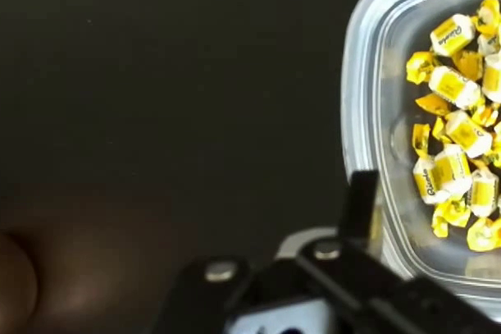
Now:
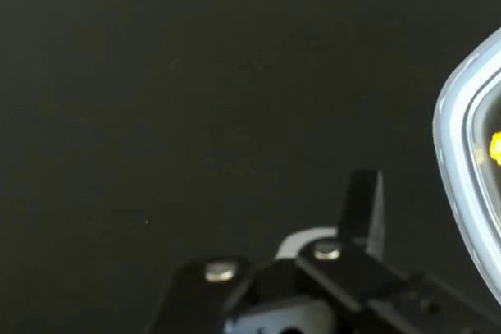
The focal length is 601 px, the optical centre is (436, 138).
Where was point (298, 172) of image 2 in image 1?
[236, 25]
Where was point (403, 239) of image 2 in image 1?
[307, 120]
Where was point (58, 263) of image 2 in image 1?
[5, 31]
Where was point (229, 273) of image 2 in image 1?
on the gripper
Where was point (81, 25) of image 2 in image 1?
out of view
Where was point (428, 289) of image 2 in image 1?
on the gripper
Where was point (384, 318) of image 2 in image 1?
on the gripper
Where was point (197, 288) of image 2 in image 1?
on the gripper
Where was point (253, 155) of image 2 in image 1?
out of view
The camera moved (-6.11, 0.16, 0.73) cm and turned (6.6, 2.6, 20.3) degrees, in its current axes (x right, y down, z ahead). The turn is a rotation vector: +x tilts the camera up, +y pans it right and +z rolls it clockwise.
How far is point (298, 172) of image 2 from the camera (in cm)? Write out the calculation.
Match in image 1: (236, 25)
Lens distortion: small
With the camera's turn undone = (236, 25) rotated by (-6.6, -2.6, -20.3) degrees = (192, 174)
Parallax in x = 192 - 298 = -106 px
Pixels from centre = 192 - 436 = -244 px
Depth = (focal length · move right - pixels from centre · move ahead) / parallax = (601 · (-6.11) - (-244) · 0.73) / (-106) = (-3672.11 - (-178.12)) / (-106) = -3493.99 / (-106) = 33.0 cm
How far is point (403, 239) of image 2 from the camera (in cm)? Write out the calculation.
Match in image 1: (307, 120)
Lens distortion: small
With the camera's turn undone = (307, 120) rotated by (-6.6, -2.6, -20.3) degrees = (292, 240)
Parallax in x = 292 - 403 = -111 px
Pixels from centre = 292 - 436 = -144 px
Depth = (focal length · move right - pixels from centre · move ahead) / parallax = (601 · (-6.11) - (-144) · 0.73) / (-111) = (-3672.11 - (-105.12)) / (-111) = -3566.99 / (-111) = 32.1 cm
